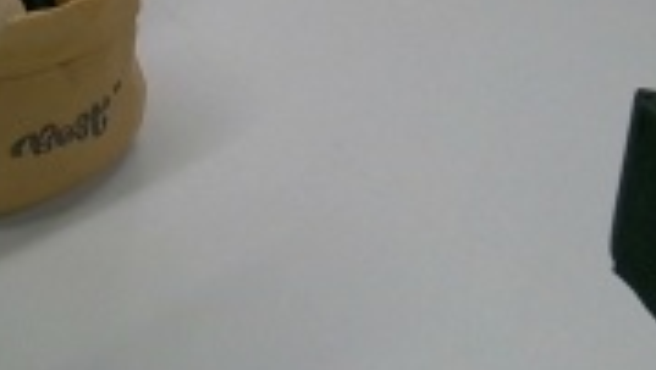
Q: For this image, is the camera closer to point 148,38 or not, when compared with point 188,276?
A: No.
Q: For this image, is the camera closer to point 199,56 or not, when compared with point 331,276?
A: No.
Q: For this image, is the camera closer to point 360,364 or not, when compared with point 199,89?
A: Yes.
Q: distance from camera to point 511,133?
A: 31.4 cm.
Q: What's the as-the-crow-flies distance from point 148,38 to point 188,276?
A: 11.7 cm.
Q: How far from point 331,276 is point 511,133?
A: 10.1 cm.
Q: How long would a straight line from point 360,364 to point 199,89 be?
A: 12.2 cm.
